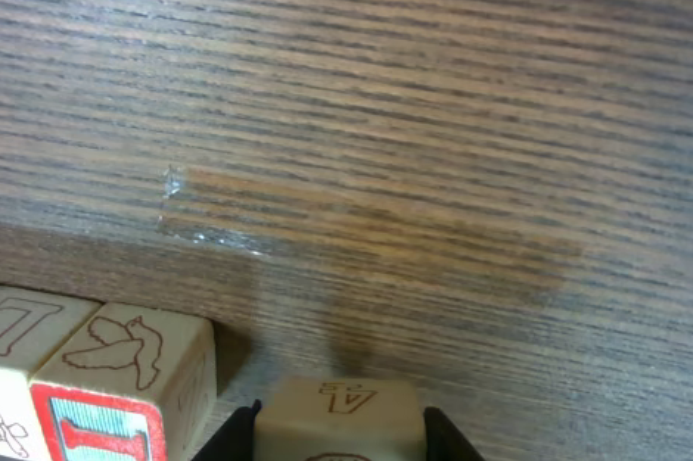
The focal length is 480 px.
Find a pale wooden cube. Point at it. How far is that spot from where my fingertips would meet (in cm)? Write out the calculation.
Where the fingertips would meet: at (339, 431), depth ~ 9.5 cm
Pale wooden cube: at (339, 442), depth ~ 7.9 cm
Forward = object depth - fingertip depth = 7.9 - 9.5 = -1.6 cm
Right of the fingertips ~ 0.0 cm
Down from the fingertips ~ -0.4 cm
Total distance = sqrt(forward**2 + right**2 + down**2) = sqrt((-1.6)**2 + 0.0**2 + (-0.4)**2) = 1.6 cm
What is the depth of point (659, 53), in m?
0.080
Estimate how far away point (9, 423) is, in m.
0.105
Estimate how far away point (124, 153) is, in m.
0.103
